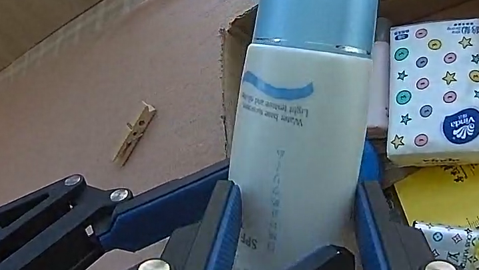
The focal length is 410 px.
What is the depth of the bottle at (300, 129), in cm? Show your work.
Actual size ≈ 3.9 cm
Opposite edges: (235, 119), (364, 139)
Apparent size = √((364 − 235)² + (139 − 119)²) = 131 px
Distance = focal length × actual size ÷ apparent size = 410 × 3.9 ÷ 131 = 12.2 cm
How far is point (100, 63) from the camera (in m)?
0.418
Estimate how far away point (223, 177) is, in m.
0.143
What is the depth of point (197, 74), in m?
0.335
